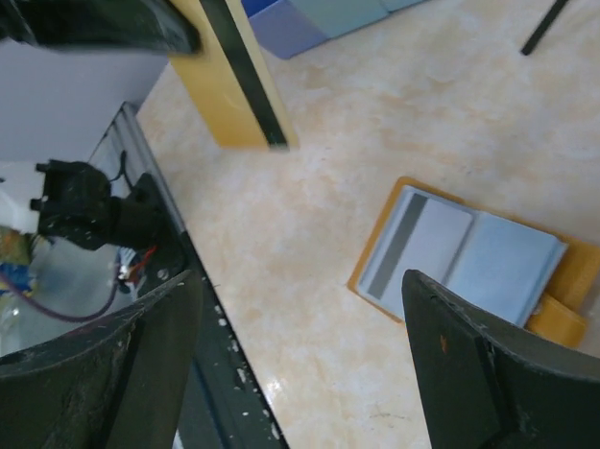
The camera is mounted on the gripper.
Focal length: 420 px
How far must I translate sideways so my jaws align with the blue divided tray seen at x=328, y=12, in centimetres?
Right: 1.9 cm.

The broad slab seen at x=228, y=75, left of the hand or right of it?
Left.

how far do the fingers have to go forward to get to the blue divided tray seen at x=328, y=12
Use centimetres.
Approx. 32.0 cm.

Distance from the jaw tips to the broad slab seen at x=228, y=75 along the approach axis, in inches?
Approx. 3.4 in.

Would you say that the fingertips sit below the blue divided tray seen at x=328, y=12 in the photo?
Yes.

